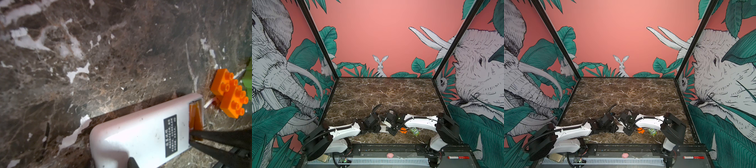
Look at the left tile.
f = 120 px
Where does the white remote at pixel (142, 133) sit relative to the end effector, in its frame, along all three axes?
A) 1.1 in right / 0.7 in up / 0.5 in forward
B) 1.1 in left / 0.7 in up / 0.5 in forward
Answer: A
